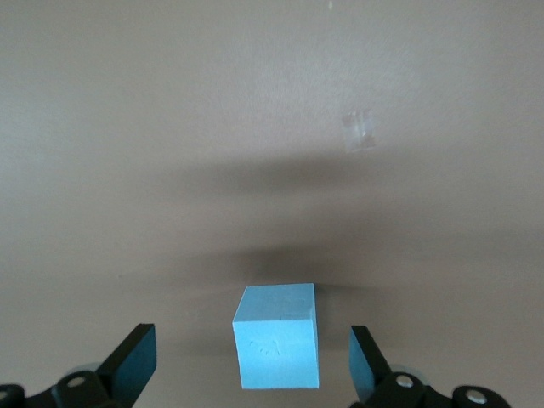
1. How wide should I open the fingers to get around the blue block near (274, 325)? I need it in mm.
61 millimetres
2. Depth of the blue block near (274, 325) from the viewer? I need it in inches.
9.6 inches
